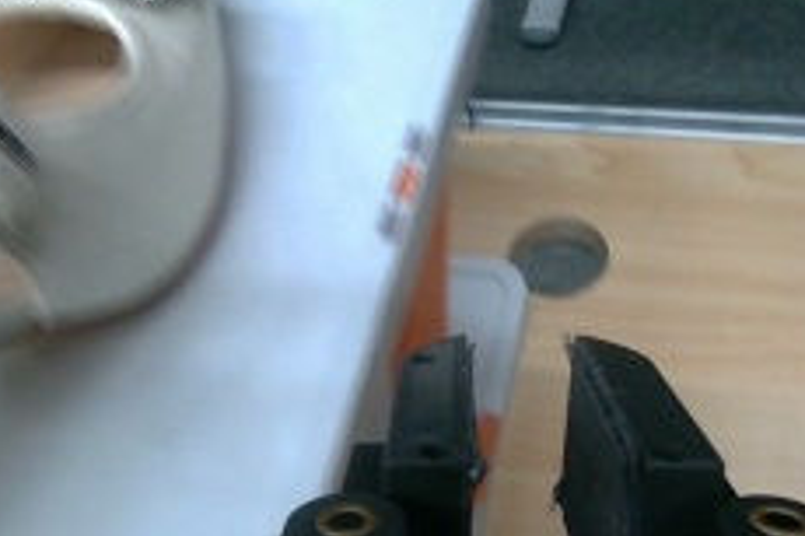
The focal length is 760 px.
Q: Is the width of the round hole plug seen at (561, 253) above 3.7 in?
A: no
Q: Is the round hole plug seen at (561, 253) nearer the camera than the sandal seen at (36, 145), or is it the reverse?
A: That would be the sandal.
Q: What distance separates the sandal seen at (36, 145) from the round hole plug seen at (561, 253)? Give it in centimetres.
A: It's about 27.0 cm.
